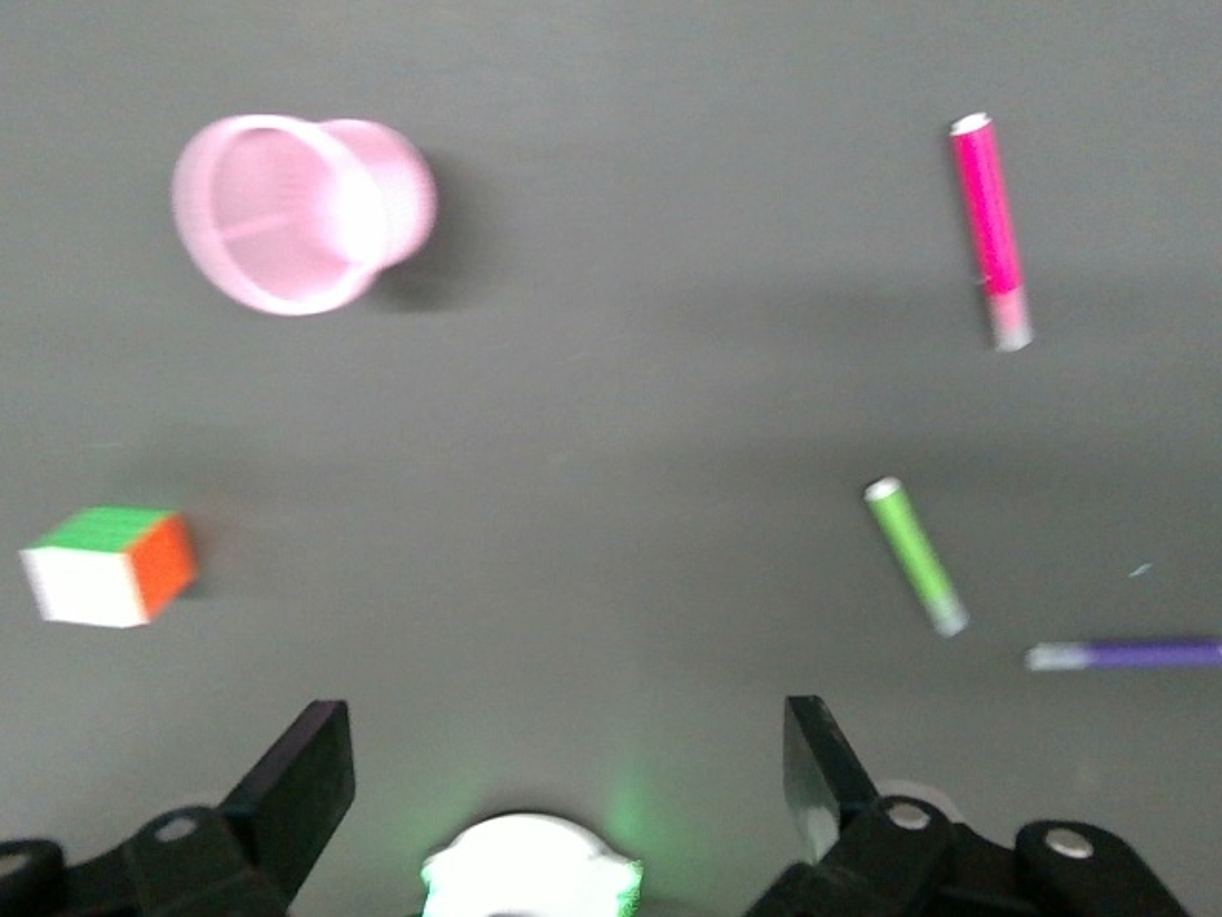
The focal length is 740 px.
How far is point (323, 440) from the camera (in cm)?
50.7
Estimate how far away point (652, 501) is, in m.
0.51
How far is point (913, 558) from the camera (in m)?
0.50
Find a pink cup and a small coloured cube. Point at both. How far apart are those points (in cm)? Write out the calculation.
Pink cup: at (304, 213), depth ≈ 42.0 cm
Small coloured cube: at (113, 566), depth ≈ 49.8 cm
Gap in the image plane ≈ 26.8 cm
Depth gap = 49.8 - 42.0 = 7.8 cm
Straight-line distance = sqrt(gap in the image plane^2 + depth gap^2) = sqrt(26.8^2 + 7.8^2) = 27.9 cm
